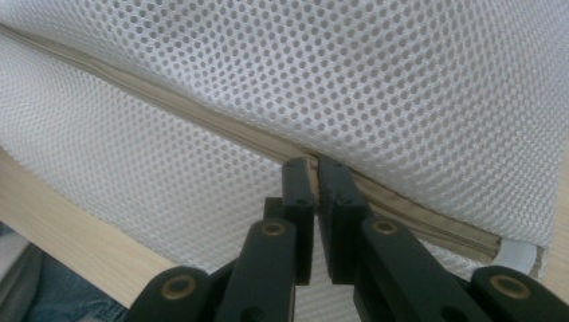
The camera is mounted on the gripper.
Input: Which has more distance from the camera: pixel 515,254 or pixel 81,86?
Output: pixel 81,86
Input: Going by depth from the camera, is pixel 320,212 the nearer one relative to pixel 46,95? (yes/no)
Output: yes
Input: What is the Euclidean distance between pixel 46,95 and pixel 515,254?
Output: 23.6 centimeters
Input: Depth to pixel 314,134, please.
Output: 9.1 centimeters
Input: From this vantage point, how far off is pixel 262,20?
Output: 9.3 centimeters
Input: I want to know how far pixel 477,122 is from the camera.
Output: 11.0 centimeters
